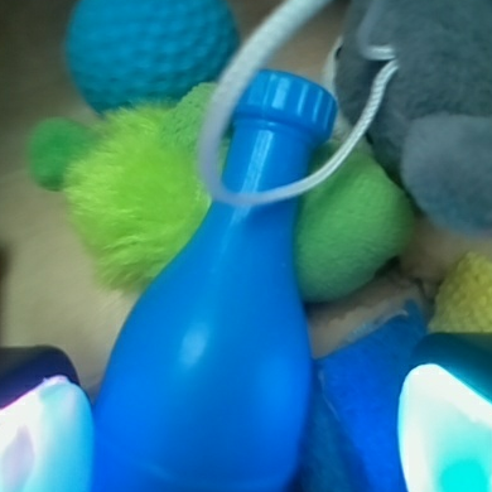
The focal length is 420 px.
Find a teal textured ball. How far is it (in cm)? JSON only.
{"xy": [149, 34], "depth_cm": 8.3}
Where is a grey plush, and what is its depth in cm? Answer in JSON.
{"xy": [474, 72], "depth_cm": 6.1}
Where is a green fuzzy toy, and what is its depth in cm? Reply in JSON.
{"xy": [140, 191], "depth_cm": 7.4}
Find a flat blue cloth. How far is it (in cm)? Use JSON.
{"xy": [361, 405], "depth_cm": 7.0}
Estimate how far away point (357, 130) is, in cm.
6.4
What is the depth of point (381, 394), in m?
0.07
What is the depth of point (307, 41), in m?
0.12
